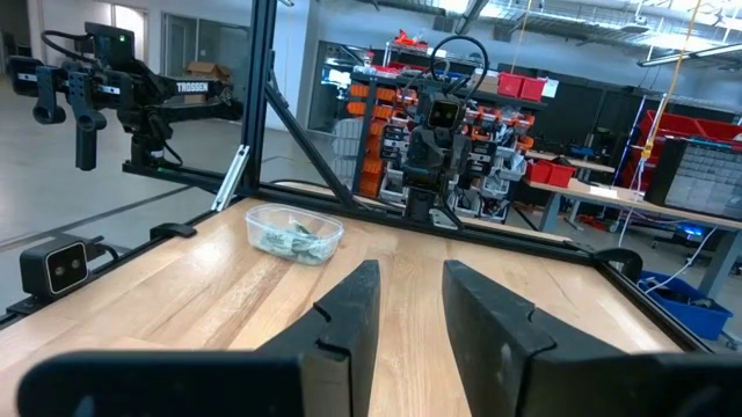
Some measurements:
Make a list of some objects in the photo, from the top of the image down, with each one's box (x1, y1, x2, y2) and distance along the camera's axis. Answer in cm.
cardboard box: [470, 68, 499, 94]; 218.0 cm
red plastic bin: [497, 72, 524, 97]; 215.9 cm
red plastic bin: [519, 78, 546, 102]; 214.8 cm
orange storage bin: [349, 83, 369, 97]; 265.5 cm
orange storage bin: [376, 88, 397, 102]; 254.6 cm
black camera: [417, 92, 465, 131]; 58.9 cm
orange storage bin: [347, 102, 365, 116]; 269.0 cm
red plastic bin: [640, 110, 706, 139]; 351.5 cm
red plastic bin: [526, 160, 552, 183]; 219.8 cm
red plastic bin: [547, 163, 575, 188]; 219.8 cm
orange storage bin: [359, 177, 380, 198]; 273.0 cm
clear plastic container: [245, 204, 344, 265]; 54.1 cm
black camera: [20, 240, 89, 300]; 35.6 cm
blue plastic bin: [639, 271, 733, 341]; 225.8 cm

